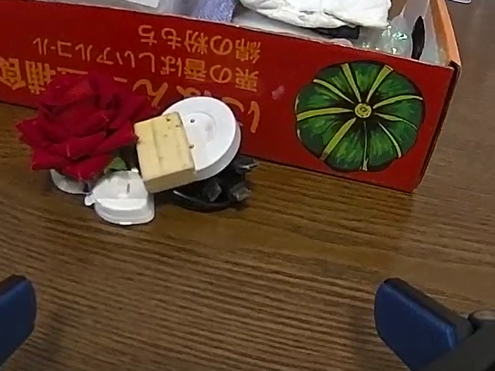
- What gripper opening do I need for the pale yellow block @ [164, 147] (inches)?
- approx. 0.9 in
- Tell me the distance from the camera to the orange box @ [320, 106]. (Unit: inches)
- approx. 9.2 in
